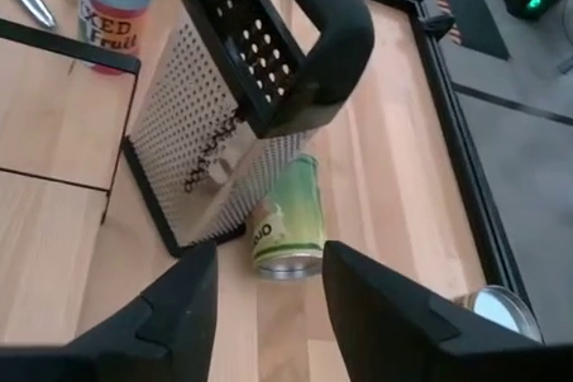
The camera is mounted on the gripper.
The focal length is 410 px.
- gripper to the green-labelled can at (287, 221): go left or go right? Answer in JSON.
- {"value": "right"}
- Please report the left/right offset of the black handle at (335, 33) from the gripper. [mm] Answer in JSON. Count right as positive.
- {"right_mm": 33}
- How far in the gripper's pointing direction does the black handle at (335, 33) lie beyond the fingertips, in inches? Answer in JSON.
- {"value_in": 3.9}
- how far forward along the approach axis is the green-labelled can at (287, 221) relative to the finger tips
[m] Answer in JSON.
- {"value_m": 0.211}
